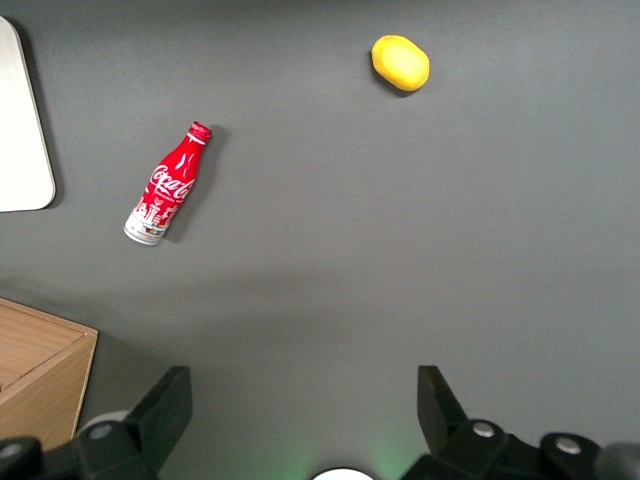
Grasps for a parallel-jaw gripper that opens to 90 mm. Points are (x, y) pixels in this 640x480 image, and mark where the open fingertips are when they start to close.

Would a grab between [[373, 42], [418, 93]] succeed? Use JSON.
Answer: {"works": true}

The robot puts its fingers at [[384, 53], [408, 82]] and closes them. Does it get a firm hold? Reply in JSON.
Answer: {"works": false, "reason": "too_narrow"}

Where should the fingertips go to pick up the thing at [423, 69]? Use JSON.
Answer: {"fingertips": [[383, 88], [416, 39]]}

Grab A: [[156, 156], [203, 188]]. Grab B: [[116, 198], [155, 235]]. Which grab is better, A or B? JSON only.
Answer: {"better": "A", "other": "finger_hits_object"}

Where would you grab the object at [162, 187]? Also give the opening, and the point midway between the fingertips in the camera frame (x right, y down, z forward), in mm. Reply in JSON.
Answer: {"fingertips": [[151, 169], [194, 198]], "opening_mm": 72, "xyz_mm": [-218, -81, 553]}

